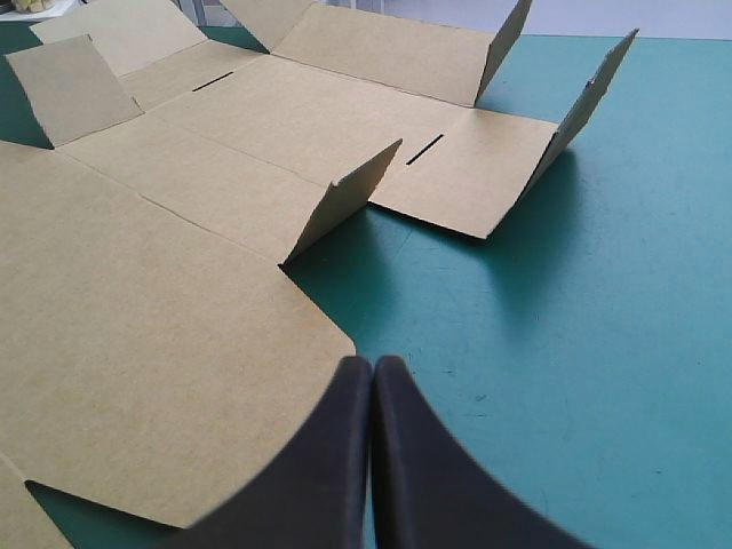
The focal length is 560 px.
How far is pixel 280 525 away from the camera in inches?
2.48

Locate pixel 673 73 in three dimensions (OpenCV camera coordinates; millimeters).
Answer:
(326, -184, 601)

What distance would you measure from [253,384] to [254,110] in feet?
1.087

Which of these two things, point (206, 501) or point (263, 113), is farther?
point (263, 113)

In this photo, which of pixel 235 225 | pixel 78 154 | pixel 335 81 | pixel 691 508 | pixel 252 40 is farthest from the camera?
pixel 252 40

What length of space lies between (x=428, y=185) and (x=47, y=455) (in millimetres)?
314

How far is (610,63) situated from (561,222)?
0.115 metres

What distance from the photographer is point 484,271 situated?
0.382 metres

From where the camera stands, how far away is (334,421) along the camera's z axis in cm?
9.1

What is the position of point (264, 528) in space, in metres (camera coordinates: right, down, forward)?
(-0.011, 0.031, 0.062)

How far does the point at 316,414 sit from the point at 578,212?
379 mm

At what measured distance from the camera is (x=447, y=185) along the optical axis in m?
0.458

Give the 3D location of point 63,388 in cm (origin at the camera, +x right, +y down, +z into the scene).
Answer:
(-16.7, 7.8, 31.7)

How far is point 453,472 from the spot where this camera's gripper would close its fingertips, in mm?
47

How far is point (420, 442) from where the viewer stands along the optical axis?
85mm

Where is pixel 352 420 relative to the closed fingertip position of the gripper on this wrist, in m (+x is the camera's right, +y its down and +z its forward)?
(-0.003, -0.004, -0.031)

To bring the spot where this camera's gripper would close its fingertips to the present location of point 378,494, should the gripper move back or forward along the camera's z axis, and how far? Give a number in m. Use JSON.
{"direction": "back", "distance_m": 0.023}

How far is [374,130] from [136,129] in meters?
0.226

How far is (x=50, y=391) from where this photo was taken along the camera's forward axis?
1.033 ft

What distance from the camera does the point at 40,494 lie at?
0.889 ft

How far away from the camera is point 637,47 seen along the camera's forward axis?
2.151ft

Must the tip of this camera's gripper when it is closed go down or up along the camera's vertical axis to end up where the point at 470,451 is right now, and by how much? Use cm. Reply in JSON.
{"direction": "down", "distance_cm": 6.9}

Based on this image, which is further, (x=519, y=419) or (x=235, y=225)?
(x=235, y=225)

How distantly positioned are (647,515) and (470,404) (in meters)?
0.092

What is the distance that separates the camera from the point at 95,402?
12.20 inches

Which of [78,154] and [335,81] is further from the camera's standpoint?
[335,81]

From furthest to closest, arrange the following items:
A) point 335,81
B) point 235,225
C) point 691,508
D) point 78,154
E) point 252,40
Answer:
point 252,40
point 335,81
point 78,154
point 235,225
point 691,508
